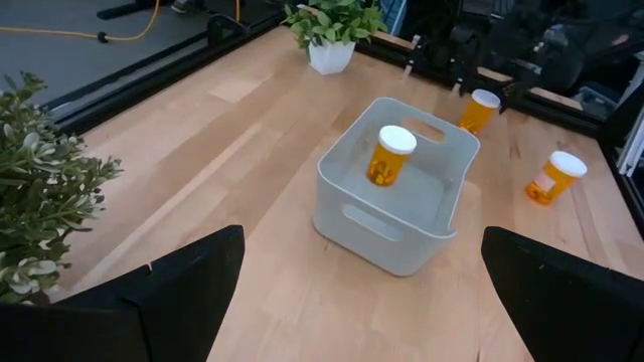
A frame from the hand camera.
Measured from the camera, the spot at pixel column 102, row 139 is 378 mm away.
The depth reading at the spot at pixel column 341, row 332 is 280 mm.
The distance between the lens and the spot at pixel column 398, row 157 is 383 mm.
